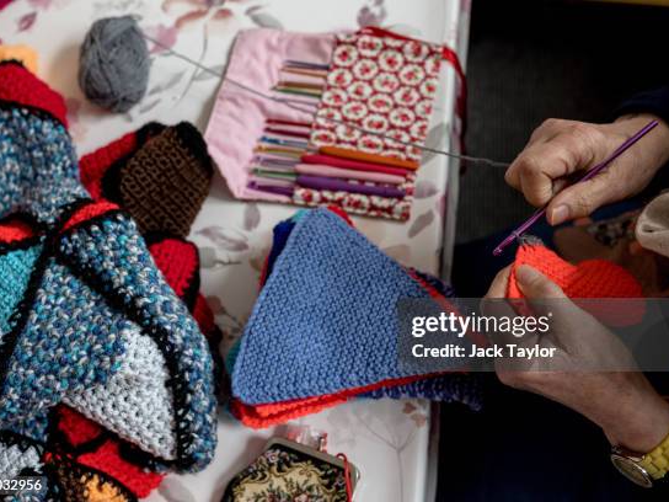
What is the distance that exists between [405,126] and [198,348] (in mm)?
398

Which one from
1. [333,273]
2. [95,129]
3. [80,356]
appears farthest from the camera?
[95,129]

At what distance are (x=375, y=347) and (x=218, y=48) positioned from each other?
54 centimetres

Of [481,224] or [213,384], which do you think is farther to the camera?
[481,224]

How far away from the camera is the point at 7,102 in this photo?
2.49 ft

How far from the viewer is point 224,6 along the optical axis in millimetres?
980

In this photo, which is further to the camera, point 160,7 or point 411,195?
point 160,7

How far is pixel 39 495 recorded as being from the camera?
615mm

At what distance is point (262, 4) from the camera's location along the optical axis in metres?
0.97

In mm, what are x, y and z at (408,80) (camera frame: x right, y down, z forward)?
(98, -226, 865)

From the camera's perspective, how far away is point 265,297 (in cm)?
67

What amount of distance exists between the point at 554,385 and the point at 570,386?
0.6 inches

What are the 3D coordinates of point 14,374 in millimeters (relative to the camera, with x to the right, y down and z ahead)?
(-288, 111, 584)

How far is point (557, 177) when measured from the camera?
624 mm

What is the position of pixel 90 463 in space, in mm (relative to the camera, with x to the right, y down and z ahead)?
(-237, 206, 632)

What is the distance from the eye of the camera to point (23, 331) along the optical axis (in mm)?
595

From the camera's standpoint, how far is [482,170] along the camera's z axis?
1417 millimetres

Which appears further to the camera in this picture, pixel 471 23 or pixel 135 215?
pixel 471 23

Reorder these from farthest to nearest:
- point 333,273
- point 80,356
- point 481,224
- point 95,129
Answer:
point 481,224 → point 95,129 → point 333,273 → point 80,356

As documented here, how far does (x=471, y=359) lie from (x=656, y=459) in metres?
0.19

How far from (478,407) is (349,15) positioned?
584 mm

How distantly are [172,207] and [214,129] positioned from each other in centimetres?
14

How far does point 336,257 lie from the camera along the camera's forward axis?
2.31 ft
